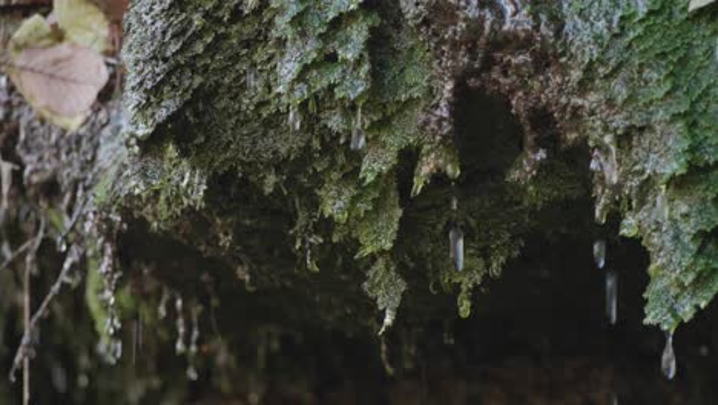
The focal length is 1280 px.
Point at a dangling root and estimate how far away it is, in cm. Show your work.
Pixel: (42, 313)
Opposite edges: (9, 378), (75, 246)
Size in the image = √((75 - 9)² + (378 - 246)²) = 148 px
Real size ≈ 6.1 cm
Distance from the camera = focal length · real size / size in the image = 1280 · 6.1 / 148 = 52.8 cm
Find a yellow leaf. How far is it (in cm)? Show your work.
Pixel: (60, 82)
Opposite edges: (11, 66), (97, 92)
Size in the image = √((97 - 11)² + (92 - 66)²) = 90 px
Real size ≈ 3.4 cm
Distance from the camera = focal length · real size / size in the image = 1280 · 3.4 / 90 = 48.4 cm
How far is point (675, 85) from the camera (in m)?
0.38
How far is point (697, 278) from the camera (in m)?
0.39
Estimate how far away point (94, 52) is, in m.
0.49
